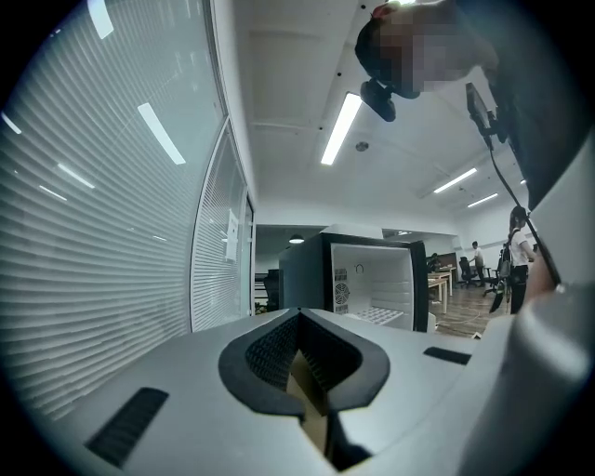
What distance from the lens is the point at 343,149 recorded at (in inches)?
99.90

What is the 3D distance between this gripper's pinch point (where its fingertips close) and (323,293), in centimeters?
18.1

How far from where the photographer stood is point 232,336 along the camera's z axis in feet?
0.213

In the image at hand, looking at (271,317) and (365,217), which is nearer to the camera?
(271,317)

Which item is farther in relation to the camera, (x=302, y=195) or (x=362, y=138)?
(x=302, y=195)

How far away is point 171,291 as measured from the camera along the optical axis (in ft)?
1.568

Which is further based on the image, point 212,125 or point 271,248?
point 271,248

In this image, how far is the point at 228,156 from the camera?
45.34 inches

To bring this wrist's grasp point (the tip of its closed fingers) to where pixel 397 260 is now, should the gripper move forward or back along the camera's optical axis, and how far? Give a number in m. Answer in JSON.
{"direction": "forward", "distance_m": 0.372}

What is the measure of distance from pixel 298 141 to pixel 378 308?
291.4cm

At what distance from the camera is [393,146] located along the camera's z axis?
7.494 feet

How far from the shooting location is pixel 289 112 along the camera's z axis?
1842mm

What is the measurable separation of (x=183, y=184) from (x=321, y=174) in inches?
126.65

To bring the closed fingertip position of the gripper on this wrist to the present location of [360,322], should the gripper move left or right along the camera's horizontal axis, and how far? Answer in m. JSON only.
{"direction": "right", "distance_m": 0.033}

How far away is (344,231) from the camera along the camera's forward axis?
1.333 ft

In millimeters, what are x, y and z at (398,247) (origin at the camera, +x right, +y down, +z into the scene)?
(336, 25, 413)

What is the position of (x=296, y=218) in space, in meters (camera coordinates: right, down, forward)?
(-0.042, -0.490, 3.035)

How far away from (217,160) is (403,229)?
4281 mm

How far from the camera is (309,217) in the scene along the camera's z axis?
3092mm

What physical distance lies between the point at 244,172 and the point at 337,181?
2.573 meters

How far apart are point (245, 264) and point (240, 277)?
2.154 ft

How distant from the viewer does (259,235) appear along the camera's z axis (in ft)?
12.648

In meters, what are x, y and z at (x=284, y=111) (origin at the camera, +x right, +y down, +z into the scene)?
(-0.214, -2.122, 1.820)

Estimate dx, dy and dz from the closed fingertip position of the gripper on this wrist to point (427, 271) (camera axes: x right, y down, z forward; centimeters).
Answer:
(46.1, 6.1, 28.9)

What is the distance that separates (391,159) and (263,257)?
4.033 meters

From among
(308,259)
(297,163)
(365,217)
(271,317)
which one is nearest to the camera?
(271,317)

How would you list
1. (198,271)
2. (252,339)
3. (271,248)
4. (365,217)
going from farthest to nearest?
(271,248)
(365,217)
(198,271)
(252,339)
